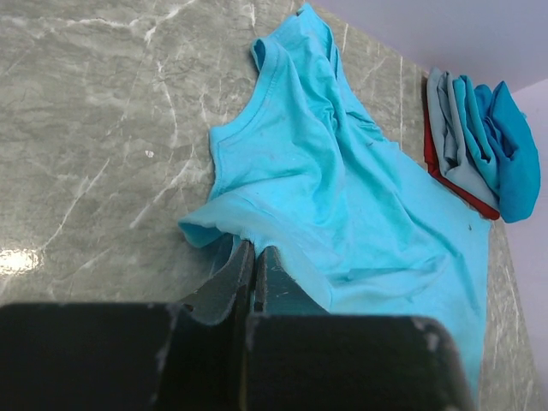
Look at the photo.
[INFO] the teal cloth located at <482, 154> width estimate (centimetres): 3
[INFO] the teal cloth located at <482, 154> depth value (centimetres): 54
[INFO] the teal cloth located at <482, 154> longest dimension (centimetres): 22
